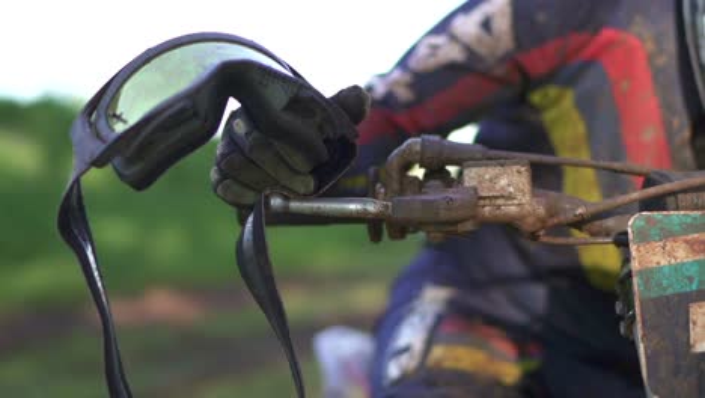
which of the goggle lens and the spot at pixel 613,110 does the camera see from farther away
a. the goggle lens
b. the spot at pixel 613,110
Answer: b.
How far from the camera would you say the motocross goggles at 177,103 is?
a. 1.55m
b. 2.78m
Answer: a.
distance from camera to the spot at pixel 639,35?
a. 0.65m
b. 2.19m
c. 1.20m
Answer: b.
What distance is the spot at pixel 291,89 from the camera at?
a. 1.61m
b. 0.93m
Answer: a.
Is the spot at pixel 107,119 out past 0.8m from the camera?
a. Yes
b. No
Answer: a.
